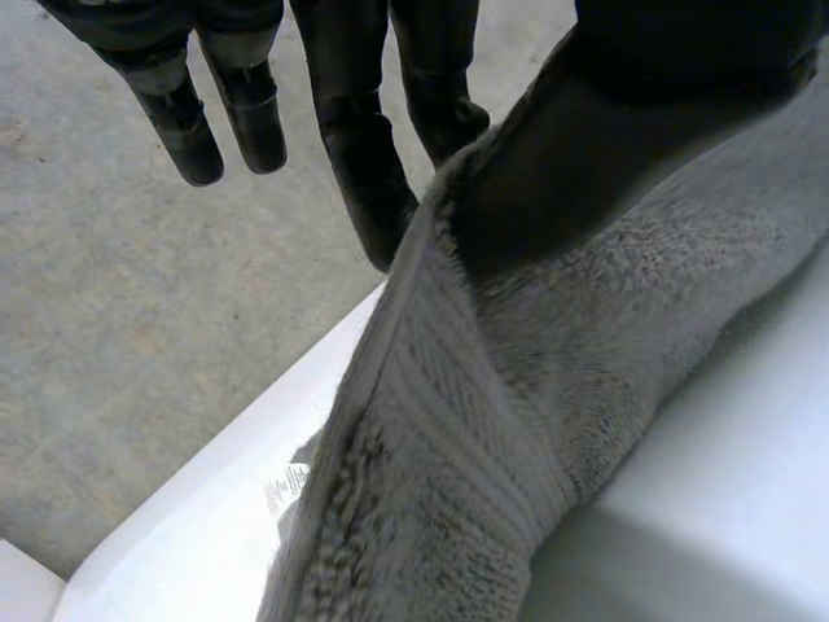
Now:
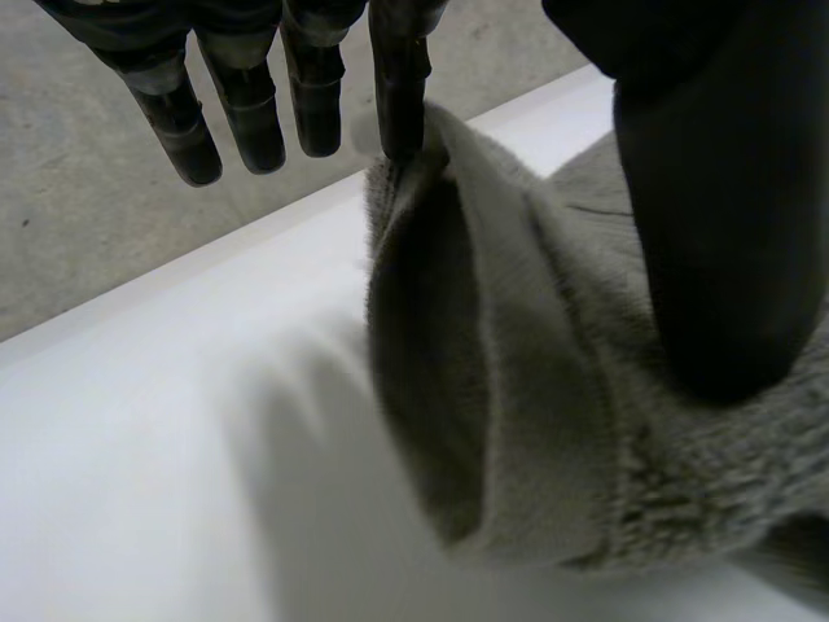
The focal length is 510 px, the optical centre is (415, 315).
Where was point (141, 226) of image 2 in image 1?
[315, 296]
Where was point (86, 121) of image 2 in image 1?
[261, 226]
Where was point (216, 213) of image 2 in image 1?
[367, 270]
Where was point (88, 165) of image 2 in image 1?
[269, 259]
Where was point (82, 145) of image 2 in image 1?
[262, 246]
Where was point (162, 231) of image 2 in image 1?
[330, 296]
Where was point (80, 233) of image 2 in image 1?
[274, 315]
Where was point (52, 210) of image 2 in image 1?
[252, 302]
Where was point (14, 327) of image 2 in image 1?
[244, 400]
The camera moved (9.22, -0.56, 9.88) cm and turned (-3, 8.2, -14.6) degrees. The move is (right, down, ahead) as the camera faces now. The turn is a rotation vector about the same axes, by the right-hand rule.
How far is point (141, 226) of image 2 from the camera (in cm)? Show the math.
Match in image 1: (315, 296)
Lens distortion: small
With the camera's turn undone = (315, 296) rotated by (3, -8.2, 14.6) degrees = (249, 233)
Disparity in x = 249 - 141 = 108 px
Pixels from centre = 249 - 415 = -166 px
Depth = (focal length * move right - pixels from centre * move ahead) / disparity = (510 * 9.22 - (-166) * 9.88) / 108 = (4702.2 - (-1640.08)) / 108 = 6342.28 / 108 = 58.7 cm
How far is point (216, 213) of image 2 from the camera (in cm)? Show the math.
Match in image 1: (367, 270)
Lens distortion: small
With the camera's turn undone = (367, 270) rotated by (3, -8.2, 14.6) degrees = (309, 221)
Disparity in x = 309 - 216 = 93 px
Pixels from centre = 309 - 415 = -106 px
Depth = (focal length * move right - pixels from centre * move ahead) / disparity = (510 * 9.22 - (-106) * 9.88) / 93 = (4702.2 - (-1047.28)) / 93 = 5749.48 / 93 = 61.8 cm
